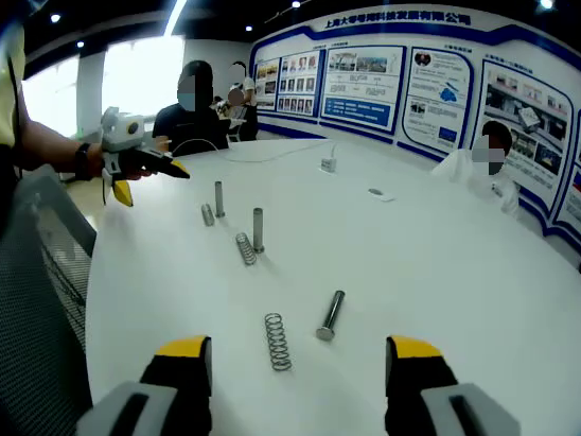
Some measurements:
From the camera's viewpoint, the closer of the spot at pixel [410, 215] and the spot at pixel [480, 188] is the spot at pixel [410, 215].
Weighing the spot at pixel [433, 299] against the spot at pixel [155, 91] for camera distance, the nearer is the spot at pixel [433, 299].
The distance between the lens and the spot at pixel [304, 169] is 0.64 metres.
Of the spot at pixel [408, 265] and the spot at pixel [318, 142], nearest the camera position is the spot at pixel [408, 265].
